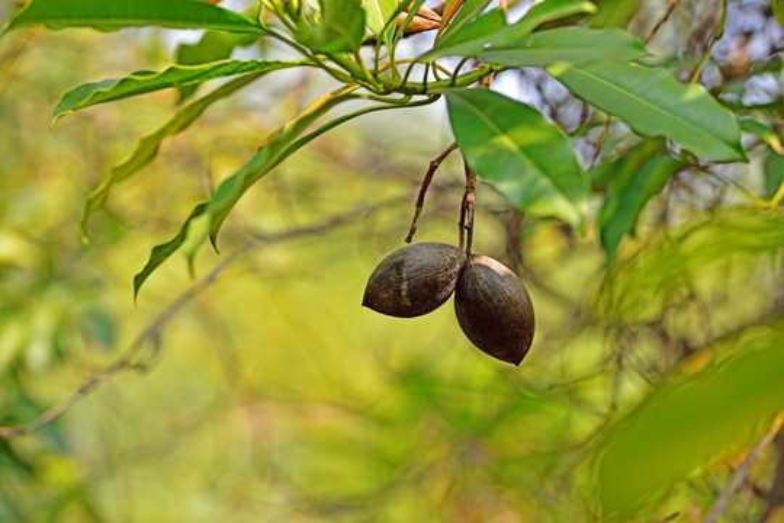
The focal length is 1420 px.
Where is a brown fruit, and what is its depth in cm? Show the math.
Location: (494, 310)
Edges: (471, 256), (519, 363)
Apparent size = √((519 - 471)² + (363 - 256)²) = 117 px
True size ≈ 5.4 cm
Distance from the camera = focal length × true size / apparent size = 1420 × 5.4 / 117 = 65.5 cm
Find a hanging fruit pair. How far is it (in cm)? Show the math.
Location: (471, 286)
Edges: (378, 266), (533, 324)
Apparent size = √((533 - 378)² + (324 - 266)²) = 165 px
True size ≈ 7.8 cm
Distance from the camera = focal length × true size / apparent size = 1420 × 7.8 / 165 = 67.1 cm
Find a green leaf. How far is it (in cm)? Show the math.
Location: (250, 177)
Edges: (134, 279), (436, 96)
Apparent size = √((436 - 134)² + (279 - 96)²) = 353 px
True size ≈ 15.8 cm
Distance from the camera = focal length × true size / apparent size = 1420 × 15.8 / 353 = 63.6 cm
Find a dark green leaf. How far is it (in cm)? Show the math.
Location: (160, 80)
Edges: (58, 103), (308, 63)
Apparent size = √((308 - 58)² + (103 - 63)²) = 253 px
True size ≈ 11.9 cm
Distance from the camera = focal length × true size / apparent size = 1420 × 11.9 / 253 = 66.8 cm
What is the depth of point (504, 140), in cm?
59.1
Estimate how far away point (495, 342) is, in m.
0.654
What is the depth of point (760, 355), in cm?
49.1
